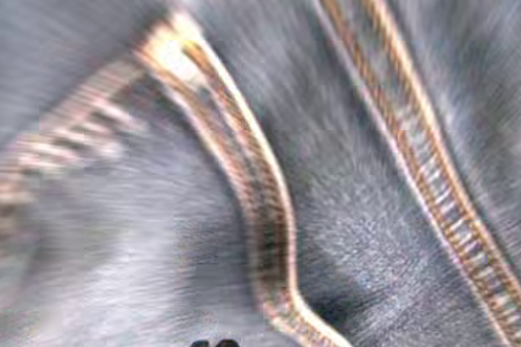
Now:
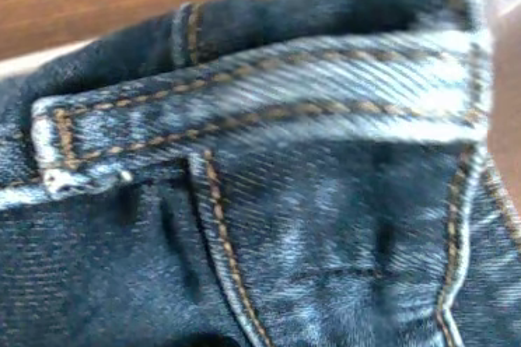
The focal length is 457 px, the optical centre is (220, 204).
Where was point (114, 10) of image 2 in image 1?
out of view
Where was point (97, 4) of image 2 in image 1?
out of view
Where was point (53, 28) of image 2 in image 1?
out of view
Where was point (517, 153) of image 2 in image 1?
out of view
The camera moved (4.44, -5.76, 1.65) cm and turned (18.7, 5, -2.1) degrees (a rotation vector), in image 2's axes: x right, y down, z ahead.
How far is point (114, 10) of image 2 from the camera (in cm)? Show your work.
Same point in image 1: out of view, so can't triangulate
Depth by eye ≈ 23.5 cm
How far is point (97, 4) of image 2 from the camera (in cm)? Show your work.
Same point in image 1: out of view, so can't triangulate
Depth by eye ≈ 23.4 cm
